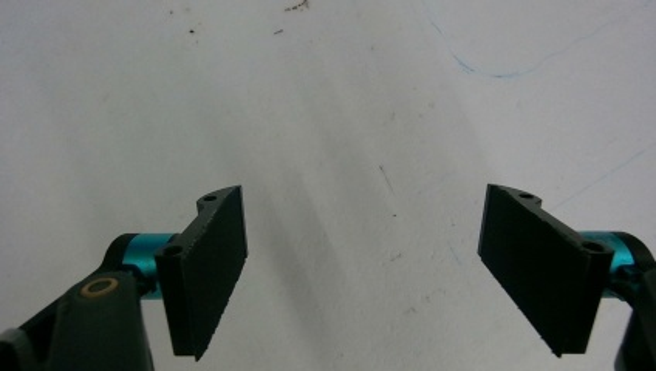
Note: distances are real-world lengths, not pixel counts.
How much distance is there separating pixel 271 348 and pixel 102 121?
0.437ft

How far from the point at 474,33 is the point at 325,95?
88 millimetres

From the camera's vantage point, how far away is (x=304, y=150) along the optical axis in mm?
166

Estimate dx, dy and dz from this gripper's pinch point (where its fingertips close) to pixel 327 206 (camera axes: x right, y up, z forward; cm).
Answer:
(-0.9, -0.4, 5.4)

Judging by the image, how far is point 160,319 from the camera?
15.4cm

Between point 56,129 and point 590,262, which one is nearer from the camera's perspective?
point 590,262

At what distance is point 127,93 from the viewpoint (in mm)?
157

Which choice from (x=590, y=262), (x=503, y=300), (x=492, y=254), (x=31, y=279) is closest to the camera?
(x=590, y=262)

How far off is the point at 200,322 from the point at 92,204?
0.117 m

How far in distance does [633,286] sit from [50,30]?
228 mm

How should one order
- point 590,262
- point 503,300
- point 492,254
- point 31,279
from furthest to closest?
point 503,300 > point 31,279 > point 492,254 > point 590,262

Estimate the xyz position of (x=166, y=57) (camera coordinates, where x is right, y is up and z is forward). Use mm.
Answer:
(-77, 61, 160)

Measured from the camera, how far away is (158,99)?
0.159m

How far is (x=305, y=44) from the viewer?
0.551 feet

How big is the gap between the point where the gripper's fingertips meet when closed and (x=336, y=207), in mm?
55

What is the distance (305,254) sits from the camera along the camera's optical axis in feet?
0.539

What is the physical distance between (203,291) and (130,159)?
11.1 cm

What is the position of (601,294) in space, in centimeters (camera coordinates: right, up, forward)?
(5.5, -2.2, 6.6)

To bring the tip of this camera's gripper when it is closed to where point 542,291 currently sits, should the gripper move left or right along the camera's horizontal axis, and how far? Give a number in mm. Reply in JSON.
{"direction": "right", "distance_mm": 41}

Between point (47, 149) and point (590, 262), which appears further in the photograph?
point (47, 149)

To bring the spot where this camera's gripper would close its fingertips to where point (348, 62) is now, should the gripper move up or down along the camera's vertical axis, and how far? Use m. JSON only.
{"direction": "up", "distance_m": 0.069}

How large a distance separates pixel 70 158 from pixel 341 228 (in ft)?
0.426

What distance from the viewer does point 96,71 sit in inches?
6.14

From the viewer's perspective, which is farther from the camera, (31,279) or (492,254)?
(31,279)

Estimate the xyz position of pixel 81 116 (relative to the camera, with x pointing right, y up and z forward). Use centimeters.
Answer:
(-11.4, 3.2, 15.4)

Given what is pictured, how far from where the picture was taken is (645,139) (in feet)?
0.616

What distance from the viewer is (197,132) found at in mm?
160
